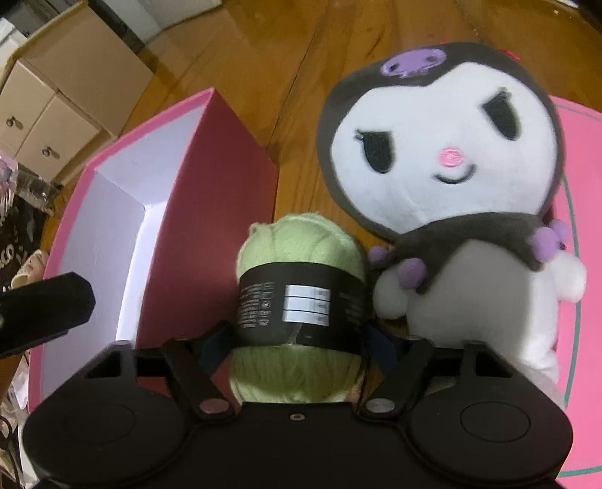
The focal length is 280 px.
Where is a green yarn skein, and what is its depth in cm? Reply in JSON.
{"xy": [301, 245], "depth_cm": 13.7}
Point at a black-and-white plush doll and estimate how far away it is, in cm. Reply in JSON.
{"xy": [451, 169], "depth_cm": 9.3}
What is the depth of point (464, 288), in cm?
9.6
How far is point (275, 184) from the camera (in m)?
0.251
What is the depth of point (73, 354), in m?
0.206
